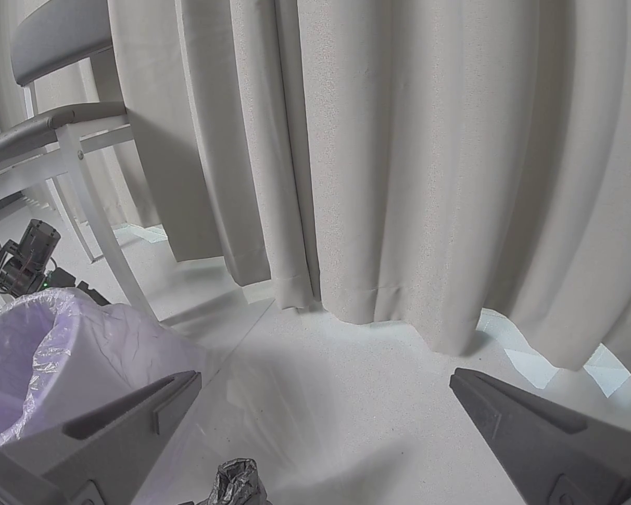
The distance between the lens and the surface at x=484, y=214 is 10.2 inches.
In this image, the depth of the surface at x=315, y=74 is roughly 10.7 inches.
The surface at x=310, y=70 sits 10.8 inches from the camera.
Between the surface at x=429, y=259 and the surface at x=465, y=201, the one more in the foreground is the surface at x=465, y=201.
